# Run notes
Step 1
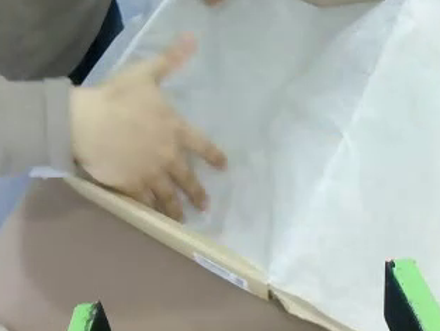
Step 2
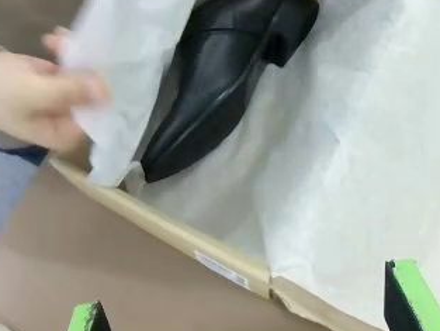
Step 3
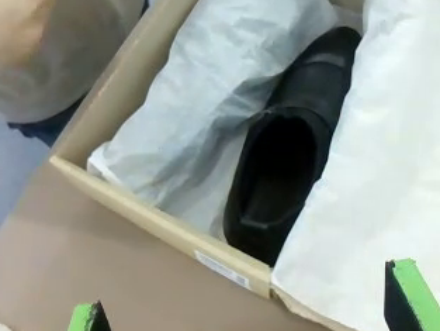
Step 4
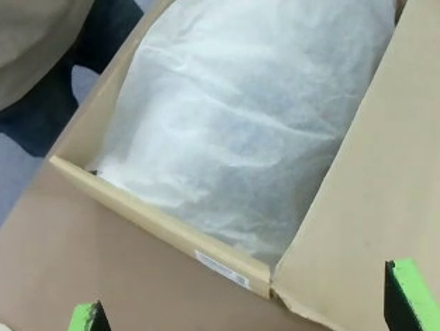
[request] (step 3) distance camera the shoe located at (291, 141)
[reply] 478 millimetres.
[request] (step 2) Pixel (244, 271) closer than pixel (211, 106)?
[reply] Yes.
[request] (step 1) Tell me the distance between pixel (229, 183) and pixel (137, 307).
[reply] 156 millimetres.
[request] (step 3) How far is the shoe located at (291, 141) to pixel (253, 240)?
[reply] 101 millimetres.
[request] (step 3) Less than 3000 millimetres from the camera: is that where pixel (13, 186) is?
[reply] Yes.
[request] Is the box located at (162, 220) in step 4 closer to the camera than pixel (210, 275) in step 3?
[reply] Yes.
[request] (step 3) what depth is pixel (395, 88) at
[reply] 416 millimetres.
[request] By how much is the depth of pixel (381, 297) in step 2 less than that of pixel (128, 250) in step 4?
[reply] 117 millimetres.
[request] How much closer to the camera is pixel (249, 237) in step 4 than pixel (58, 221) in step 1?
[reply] 111 millimetres.
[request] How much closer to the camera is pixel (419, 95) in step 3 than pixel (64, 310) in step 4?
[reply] 70 millimetres.
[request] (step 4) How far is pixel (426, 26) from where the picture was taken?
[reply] 435 millimetres.
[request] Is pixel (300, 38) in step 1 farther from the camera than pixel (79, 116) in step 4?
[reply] Yes.
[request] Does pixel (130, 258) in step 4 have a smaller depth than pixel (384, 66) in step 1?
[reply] No.
